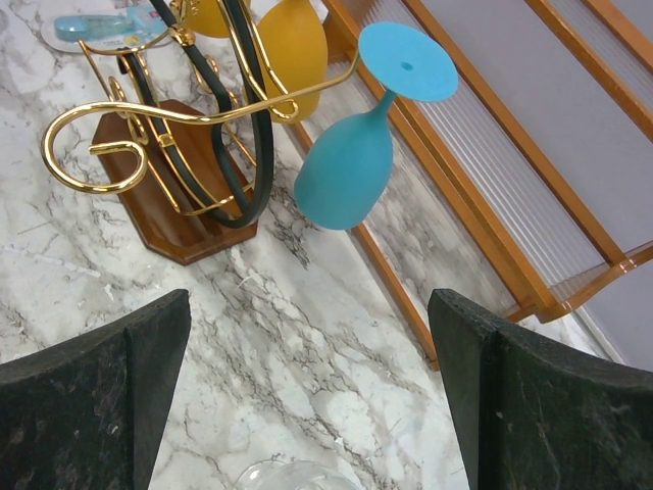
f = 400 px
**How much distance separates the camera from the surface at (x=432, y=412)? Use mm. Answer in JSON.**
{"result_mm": 445}

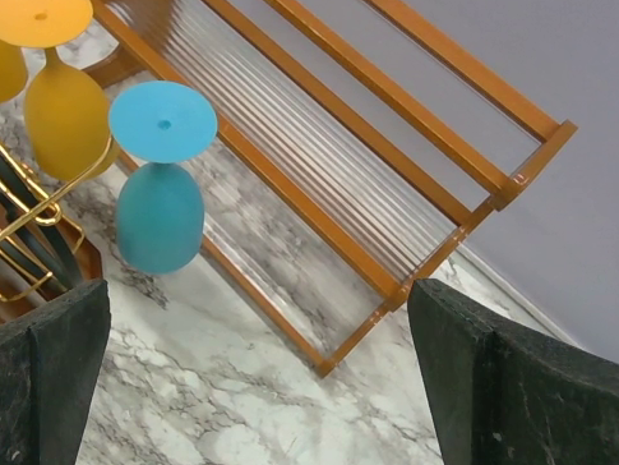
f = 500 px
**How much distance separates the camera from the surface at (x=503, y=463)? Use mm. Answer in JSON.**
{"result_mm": 93}

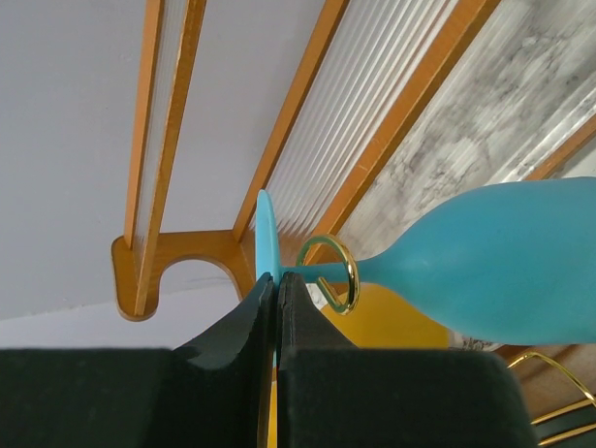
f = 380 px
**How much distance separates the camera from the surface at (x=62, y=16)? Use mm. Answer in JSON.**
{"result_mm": 355}

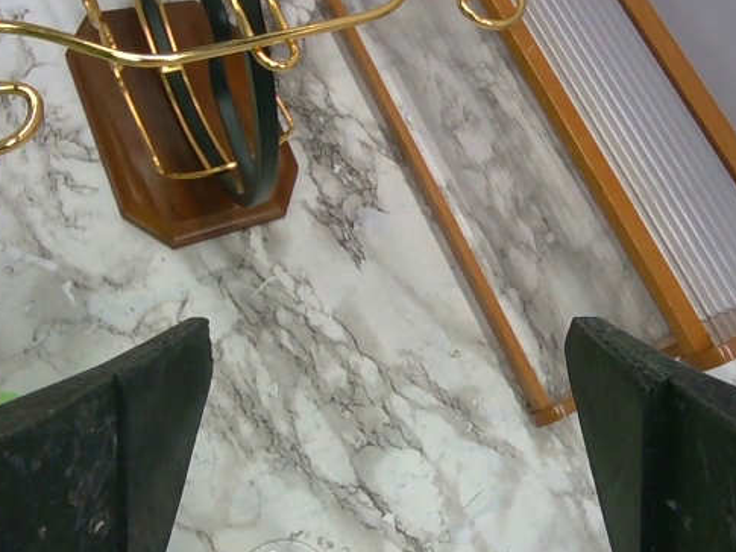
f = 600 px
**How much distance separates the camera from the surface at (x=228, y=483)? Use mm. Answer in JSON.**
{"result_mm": 412}

